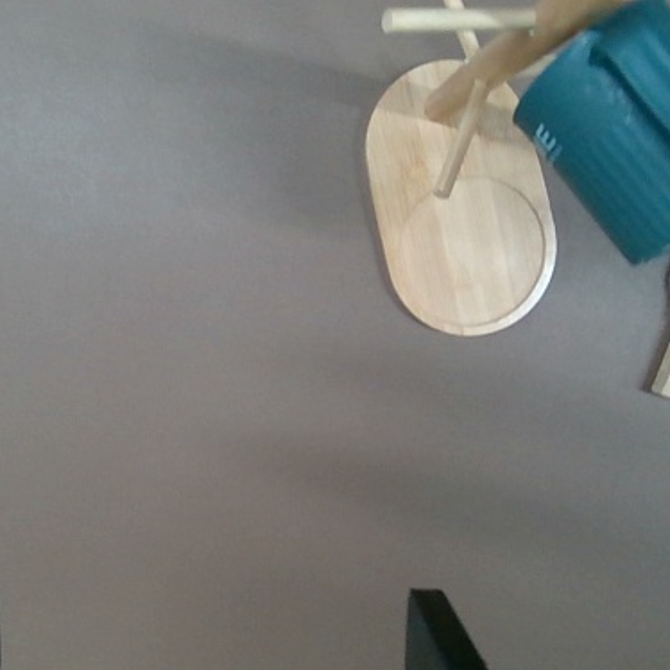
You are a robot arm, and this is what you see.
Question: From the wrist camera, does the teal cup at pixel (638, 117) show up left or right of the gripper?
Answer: right

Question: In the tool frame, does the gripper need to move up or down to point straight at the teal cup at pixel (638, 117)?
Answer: up

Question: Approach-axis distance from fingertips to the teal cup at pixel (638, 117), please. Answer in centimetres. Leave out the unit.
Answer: 14.4

